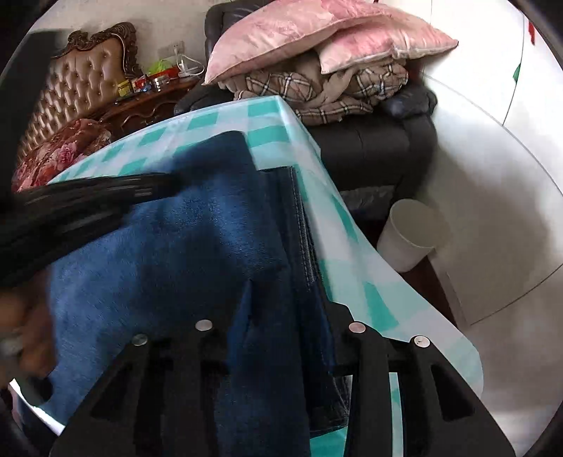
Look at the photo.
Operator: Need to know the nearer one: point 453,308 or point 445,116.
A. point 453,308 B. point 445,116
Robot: B.
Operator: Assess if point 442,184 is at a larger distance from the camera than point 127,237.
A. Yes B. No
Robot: A.
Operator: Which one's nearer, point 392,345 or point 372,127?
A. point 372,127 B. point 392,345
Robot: B.
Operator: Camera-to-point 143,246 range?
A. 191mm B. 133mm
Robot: B.
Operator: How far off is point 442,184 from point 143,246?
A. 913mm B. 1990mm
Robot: A.
